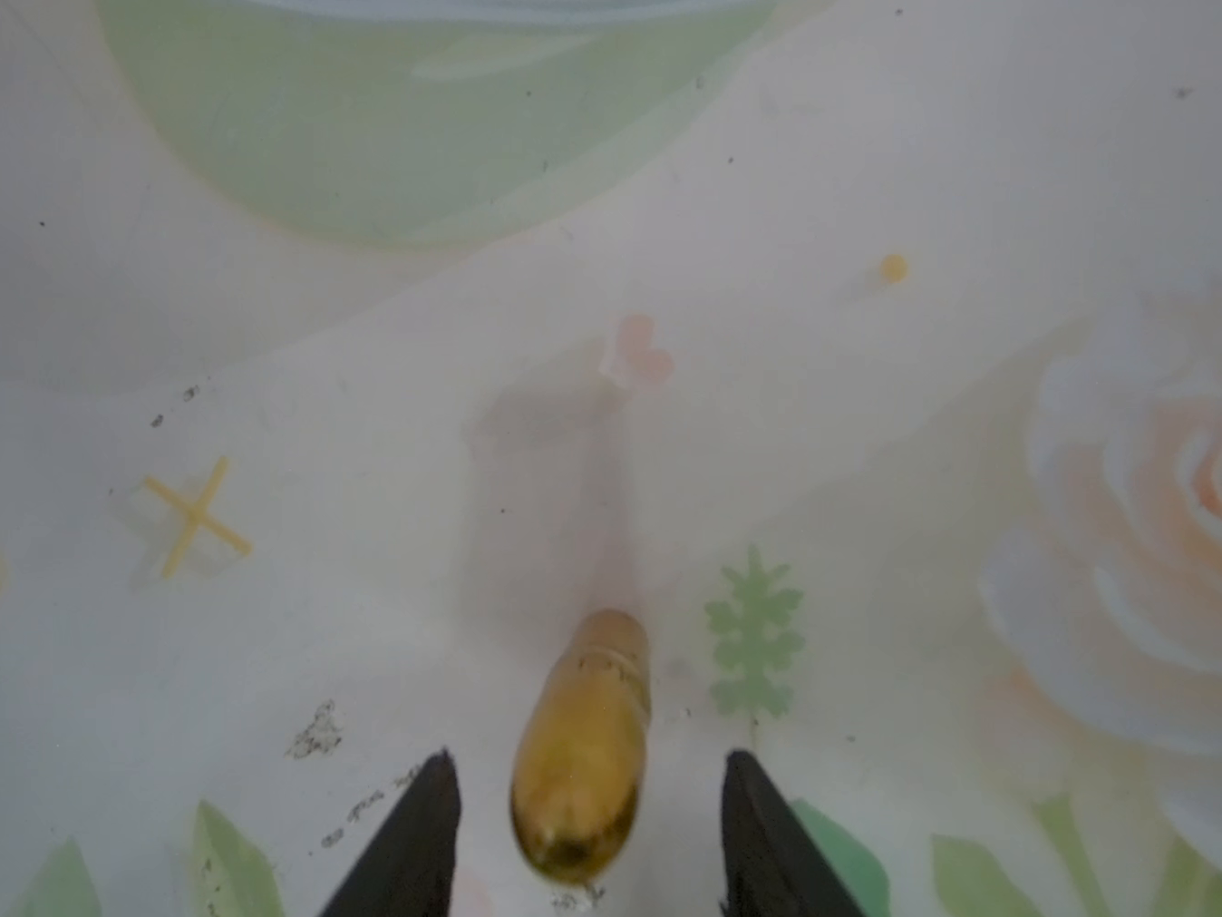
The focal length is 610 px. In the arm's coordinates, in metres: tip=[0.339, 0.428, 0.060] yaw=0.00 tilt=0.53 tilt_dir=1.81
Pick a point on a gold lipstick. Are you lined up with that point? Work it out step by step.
Gold lipstick: pixel (586, 711)
Going straight down, the gripper lands at: (591, 778)
Offset right in the image ~ 0.000 m
Offset up in the image ~ 0.013 m
Image right, in the arm's axes = (cos(yaw), sin(yaw)) = (cos(0.00), sin(0.00)) = (1.000, 0.000)
Image up, in the arm's axes = (-sin(yaw), cos(yaw)) = (0.000, 1.000)
Move = offset right * image right + offset up * image up = 0.000 * (1.000, 0.000) + 0.013 * (0.000, 1.000) = (0.000, 0.013) m
Target = tip + move = (0.339, 0.428) + (0.000, 0.013) = (0.339, 0.441) m
Length of the move = sqrt(0.000**2 + 0.013**2) = 0.013 m
Lined up (within 0.02 m)? 0.013 < 0.02, so yes
